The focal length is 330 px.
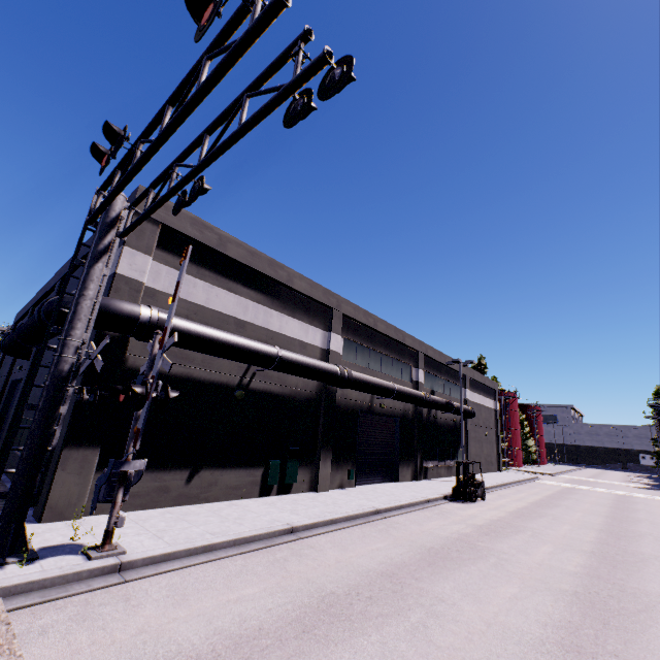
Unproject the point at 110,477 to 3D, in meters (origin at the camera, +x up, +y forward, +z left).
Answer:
(-3.46, 7.73, 5.13)

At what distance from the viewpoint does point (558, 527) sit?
590 inches

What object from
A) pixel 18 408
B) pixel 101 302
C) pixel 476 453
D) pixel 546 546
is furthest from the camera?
pixel 476 453

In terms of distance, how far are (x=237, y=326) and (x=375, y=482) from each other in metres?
14.0

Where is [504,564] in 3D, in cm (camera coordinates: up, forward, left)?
(-689, 969, -513)

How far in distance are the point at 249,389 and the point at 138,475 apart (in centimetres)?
678

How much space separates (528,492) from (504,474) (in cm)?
1176

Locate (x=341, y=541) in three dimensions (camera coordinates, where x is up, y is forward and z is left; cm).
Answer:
(-668, 1041, -37)

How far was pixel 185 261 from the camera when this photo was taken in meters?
8.93

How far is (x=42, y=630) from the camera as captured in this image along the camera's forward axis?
200 inches

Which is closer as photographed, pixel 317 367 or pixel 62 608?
pixel 62 608

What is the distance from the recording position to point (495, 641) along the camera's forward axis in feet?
19.2

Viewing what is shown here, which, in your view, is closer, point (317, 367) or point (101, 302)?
point (101, 302)

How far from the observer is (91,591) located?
6.29m

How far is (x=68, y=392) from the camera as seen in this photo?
8250 millimetres

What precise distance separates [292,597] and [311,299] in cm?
1375

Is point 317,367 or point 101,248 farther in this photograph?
point 317,367

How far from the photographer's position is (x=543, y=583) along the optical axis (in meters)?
8.59

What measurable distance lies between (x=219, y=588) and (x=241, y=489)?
718cm

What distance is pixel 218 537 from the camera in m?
8.94

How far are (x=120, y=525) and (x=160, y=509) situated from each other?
13.4ft

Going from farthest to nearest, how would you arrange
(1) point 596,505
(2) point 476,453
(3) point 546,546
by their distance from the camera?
(2) point 476,453 → (1) point 596,505 → (3) point 546,546

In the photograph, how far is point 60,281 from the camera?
18766mm
